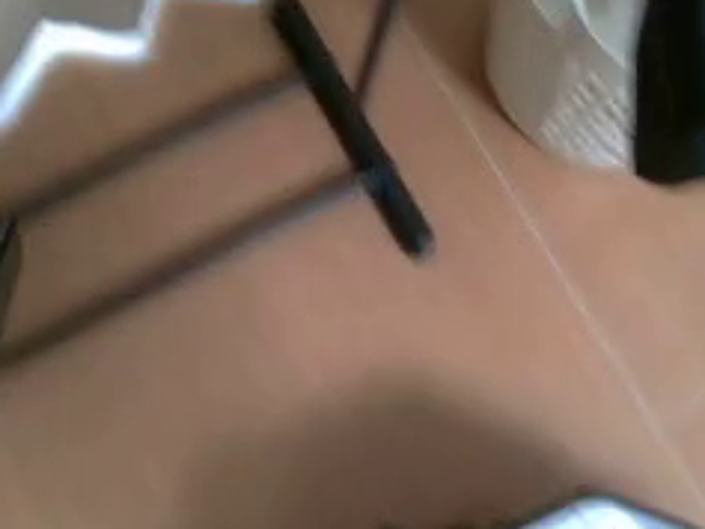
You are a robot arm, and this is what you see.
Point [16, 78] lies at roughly 1.21 metres from the camera.
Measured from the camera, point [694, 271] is 1.27 metres away.
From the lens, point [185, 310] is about 1.18 metres away.
